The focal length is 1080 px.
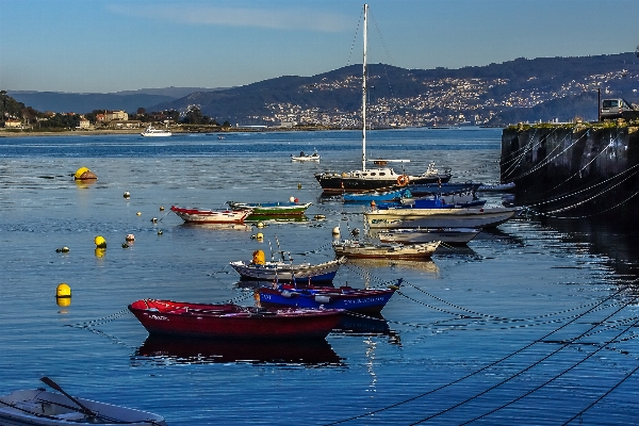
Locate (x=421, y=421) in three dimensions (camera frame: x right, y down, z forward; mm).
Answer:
(1808, 3701, 19234)

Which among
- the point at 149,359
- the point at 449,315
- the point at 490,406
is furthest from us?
the point at 449,315

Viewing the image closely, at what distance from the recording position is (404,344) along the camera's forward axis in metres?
25.3

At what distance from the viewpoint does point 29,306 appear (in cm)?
3009

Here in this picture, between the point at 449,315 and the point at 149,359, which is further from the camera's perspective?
the point at 449,315

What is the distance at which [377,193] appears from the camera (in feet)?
214

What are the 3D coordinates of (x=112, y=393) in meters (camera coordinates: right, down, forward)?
(-4.04, 3.52, 21.12)

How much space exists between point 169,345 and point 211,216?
27.7m

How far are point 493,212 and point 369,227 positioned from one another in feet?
18.3

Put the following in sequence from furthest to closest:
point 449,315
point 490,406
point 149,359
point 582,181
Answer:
point 582,181
point 449,315
point 149,359
point 490,406

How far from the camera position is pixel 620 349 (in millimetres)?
24156

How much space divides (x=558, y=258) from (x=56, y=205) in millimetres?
35108

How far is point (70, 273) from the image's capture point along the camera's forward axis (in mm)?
36375

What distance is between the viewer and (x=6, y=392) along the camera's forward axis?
838 inches

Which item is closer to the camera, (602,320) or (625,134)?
(602,320)

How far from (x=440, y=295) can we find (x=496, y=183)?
45230mm

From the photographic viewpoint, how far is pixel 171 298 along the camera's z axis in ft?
102

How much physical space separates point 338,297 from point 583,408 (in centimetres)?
917

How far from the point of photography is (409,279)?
114 ft

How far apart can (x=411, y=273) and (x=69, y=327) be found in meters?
12.9

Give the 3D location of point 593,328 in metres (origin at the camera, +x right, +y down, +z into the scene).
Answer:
(6.72, 2.83, 26.52)

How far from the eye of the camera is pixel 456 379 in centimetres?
2191

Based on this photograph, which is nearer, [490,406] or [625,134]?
[490,406]
